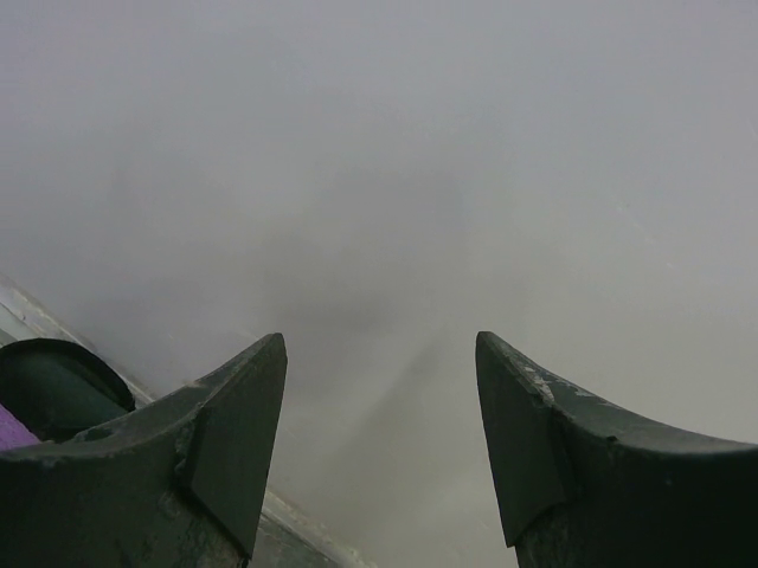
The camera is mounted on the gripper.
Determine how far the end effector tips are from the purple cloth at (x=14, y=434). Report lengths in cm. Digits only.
20.5
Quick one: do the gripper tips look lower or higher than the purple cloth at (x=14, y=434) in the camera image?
higher
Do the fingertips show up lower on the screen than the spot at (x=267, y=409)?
no
